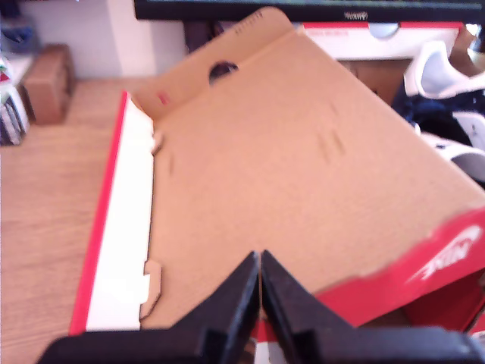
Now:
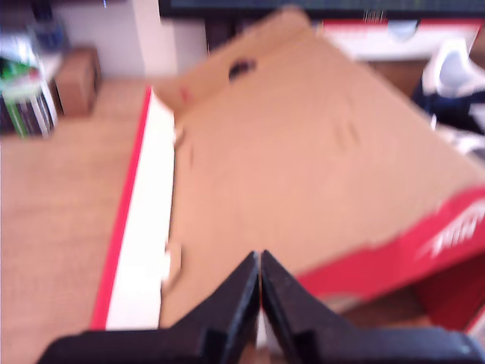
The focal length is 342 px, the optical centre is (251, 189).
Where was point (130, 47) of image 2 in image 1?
[105, 46]
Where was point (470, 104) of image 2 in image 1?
[453, 106]
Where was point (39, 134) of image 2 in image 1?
[8, 142]
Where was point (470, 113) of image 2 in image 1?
[454, 115]
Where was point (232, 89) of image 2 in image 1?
[212, 92]
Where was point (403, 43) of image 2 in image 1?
[386, 43]
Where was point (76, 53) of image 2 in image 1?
[48, 54]
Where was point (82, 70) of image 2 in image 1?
[55, 72]
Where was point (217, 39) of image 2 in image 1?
[196, 37]
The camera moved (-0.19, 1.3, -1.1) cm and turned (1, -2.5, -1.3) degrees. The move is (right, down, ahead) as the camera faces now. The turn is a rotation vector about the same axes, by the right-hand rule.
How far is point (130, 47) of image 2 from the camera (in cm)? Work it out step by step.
Match in image 1: (105, 46)
Lens distortion: small
Corrected for the turn = (105, 46) rotated by (-1, 2.5, 1.3) degrees = (126, 52)
Parallax in y = 52 − 47 = 5 px, too small to triangulate
Depth by eye ≈ 55.2 cm
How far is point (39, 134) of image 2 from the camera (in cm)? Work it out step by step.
Match in image 1: (8, 142)
Lens distortion: small
Corrected for the turn = (8, 142) rotated by (-1, 2.5, 1.3) degrees = (31, 144)
Parallax in y = 144 − 134 = 10 px
Pixels from centre = 144 − 189 = -45 px
Depth = (focal length × move down − pixels from centre × move ahead) ÷ parallax = (342 × 1.3 − (-45) × (-1.1)) ÷ 10 = (444.6 − 49.5) ÷ 10 = 395.1 ÷ 10 = 39.5 cm
